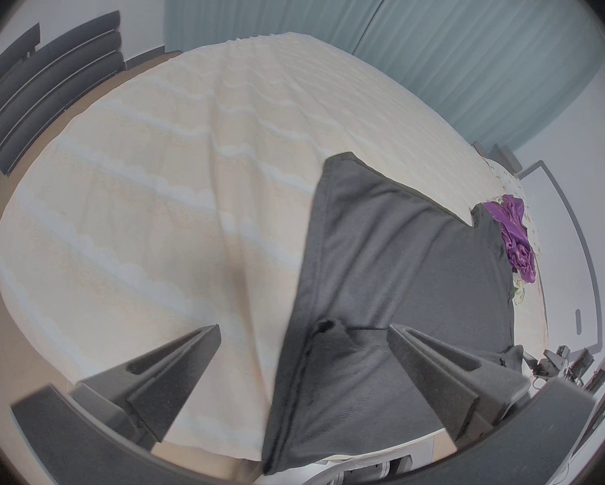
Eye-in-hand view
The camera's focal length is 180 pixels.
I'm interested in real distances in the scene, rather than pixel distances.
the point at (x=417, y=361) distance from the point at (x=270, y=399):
101 mm
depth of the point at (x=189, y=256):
121 mm
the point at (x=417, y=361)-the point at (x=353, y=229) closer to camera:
The point at (x=417, y=361)
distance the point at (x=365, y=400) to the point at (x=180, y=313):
160 mm
